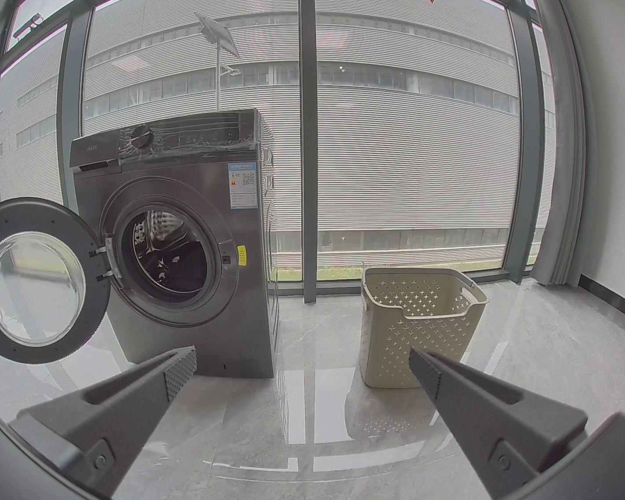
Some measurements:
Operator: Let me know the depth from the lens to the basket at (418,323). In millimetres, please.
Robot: around 593 mm
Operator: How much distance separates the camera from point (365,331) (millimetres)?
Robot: around 709 mm
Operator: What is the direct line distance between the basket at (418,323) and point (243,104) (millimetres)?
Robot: around 1192 mm
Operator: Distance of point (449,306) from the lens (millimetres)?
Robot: around 792 mm
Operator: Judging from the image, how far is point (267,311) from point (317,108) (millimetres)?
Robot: around 849 mm
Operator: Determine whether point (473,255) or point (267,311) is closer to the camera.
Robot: point (267,311)
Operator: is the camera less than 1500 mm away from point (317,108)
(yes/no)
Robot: yes
